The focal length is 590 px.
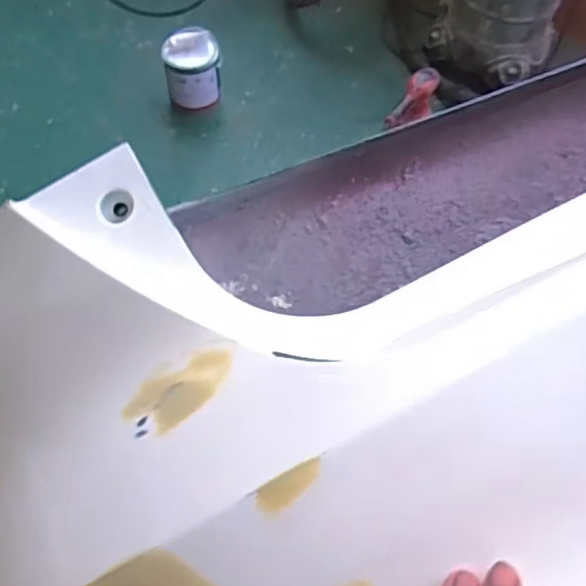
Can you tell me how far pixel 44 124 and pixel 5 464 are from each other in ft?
4.830

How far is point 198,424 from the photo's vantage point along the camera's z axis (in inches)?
14.11

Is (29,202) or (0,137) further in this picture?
(0,137)

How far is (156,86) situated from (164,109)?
95 mm

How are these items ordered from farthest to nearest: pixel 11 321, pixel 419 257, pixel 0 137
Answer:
pixel 0 137 → pixel 419 257 → pixel 11 321

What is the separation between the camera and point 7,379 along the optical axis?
0.482m

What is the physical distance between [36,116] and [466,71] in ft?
4.153

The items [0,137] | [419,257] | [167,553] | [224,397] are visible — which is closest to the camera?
[167,553]

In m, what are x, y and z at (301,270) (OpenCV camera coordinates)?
(0.007, -0.020, 0.524)

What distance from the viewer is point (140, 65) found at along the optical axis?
5.955 ft

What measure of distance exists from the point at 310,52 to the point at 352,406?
1.774m

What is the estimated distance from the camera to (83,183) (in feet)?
1.605

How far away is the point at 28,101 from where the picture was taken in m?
1.757

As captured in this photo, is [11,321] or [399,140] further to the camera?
[399,140]

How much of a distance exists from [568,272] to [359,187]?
25.4cm

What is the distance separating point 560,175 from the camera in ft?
1.936

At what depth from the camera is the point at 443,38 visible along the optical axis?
5.733 ft

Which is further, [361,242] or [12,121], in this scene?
[12,121]

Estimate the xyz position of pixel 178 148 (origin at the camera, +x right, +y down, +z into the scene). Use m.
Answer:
(-0.323, -0.405, 1.667)

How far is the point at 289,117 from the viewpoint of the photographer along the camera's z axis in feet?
5.789

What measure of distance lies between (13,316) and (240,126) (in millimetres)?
1374

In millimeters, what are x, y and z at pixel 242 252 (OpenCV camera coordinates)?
(-45, -36, 527)

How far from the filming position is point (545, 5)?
161.9 centimetres
